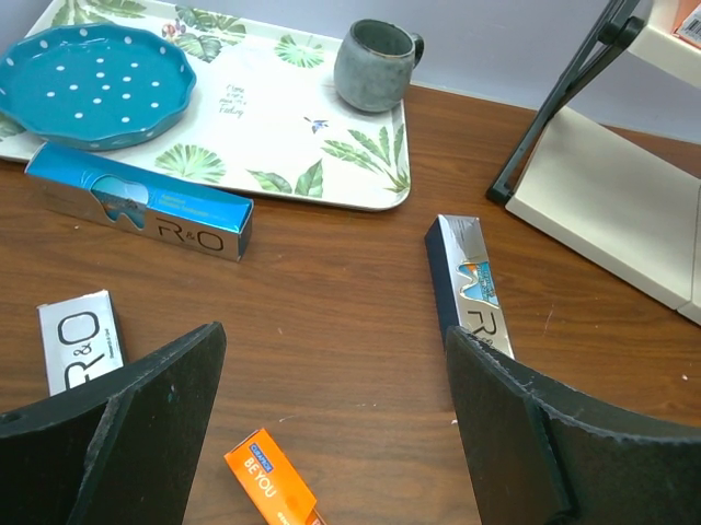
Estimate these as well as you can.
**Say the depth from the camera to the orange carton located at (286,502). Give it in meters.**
0.280 meters

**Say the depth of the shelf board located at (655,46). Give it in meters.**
0.338 meters

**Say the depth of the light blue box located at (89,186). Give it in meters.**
0.362 meters

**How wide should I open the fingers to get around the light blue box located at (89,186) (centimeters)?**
5.8 centimeters

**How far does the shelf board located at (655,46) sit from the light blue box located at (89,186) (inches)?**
18.9 inches

